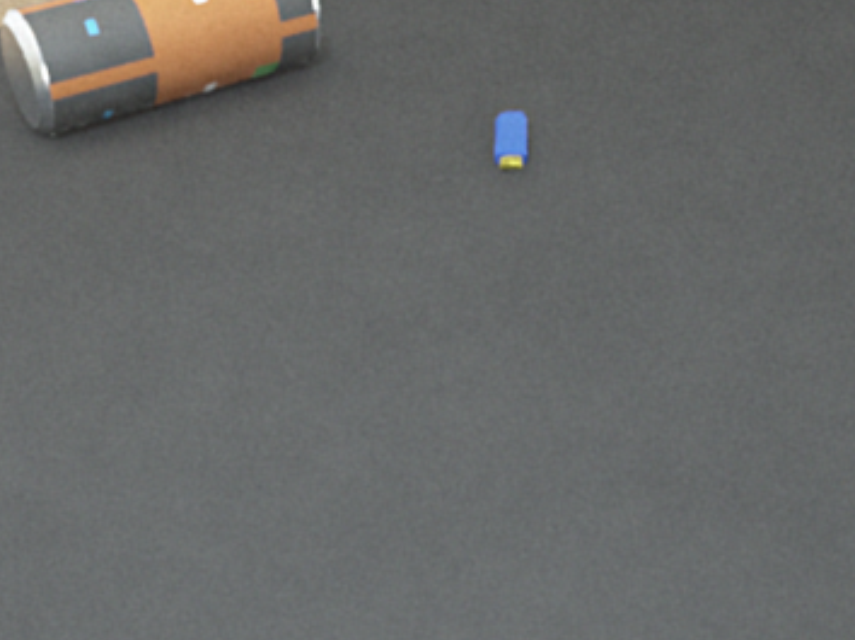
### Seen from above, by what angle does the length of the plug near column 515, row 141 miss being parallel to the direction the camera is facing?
5 deg

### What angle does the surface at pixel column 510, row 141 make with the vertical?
89 deg

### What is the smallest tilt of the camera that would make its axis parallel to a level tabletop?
32 deg

